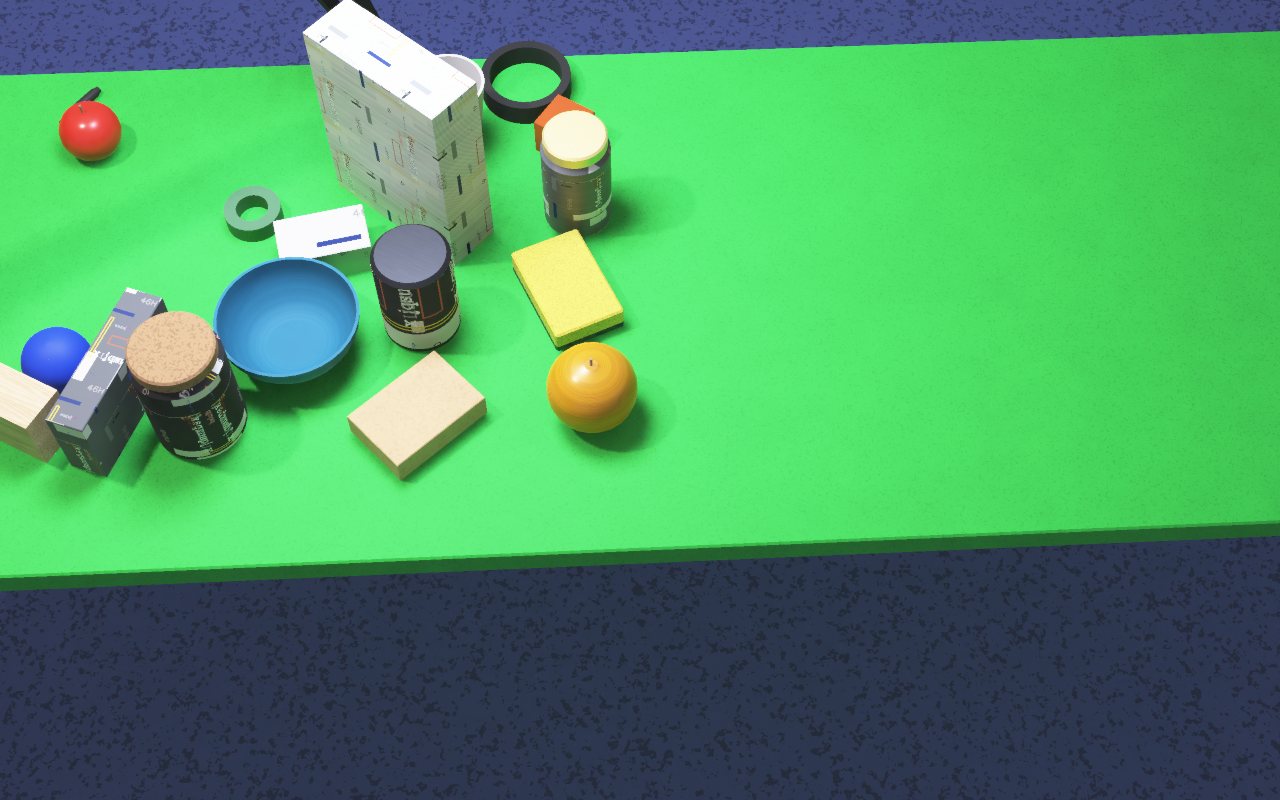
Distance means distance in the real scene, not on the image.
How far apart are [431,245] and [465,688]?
0.797 meters

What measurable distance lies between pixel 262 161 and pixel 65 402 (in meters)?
0.370

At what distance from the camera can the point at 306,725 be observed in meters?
2.108

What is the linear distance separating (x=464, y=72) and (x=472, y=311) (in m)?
0.249

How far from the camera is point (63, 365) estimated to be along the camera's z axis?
1520mm

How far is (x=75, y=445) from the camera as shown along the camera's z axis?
1.483 metres

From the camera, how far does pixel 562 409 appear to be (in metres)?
1.503

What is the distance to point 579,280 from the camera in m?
1.605

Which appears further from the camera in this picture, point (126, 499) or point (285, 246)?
point (285, 246)

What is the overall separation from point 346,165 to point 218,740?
2.724 ft

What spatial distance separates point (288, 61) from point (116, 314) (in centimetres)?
127.3

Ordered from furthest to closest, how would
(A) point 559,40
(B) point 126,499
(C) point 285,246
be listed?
(A) point 559,40 → (C) point 285,246 → (B) point 126,499

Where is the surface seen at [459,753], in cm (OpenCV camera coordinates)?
(-22.6, 44.2, 209.0)

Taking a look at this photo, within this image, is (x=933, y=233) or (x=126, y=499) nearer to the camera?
(x=126, y=499)

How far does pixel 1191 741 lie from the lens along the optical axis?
2.100m

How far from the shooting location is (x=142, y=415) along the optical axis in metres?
1.554

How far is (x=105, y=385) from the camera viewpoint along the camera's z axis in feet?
4.840

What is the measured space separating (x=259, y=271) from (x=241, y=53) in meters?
1.233

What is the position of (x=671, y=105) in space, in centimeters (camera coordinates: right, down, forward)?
(3.3, -31.0, 175.7)

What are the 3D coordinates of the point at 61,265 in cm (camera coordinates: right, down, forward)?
(-57.0, -13.2, 164.6)

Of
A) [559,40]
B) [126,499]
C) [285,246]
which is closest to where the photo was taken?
[126,499]

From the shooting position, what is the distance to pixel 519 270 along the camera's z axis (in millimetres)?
1614
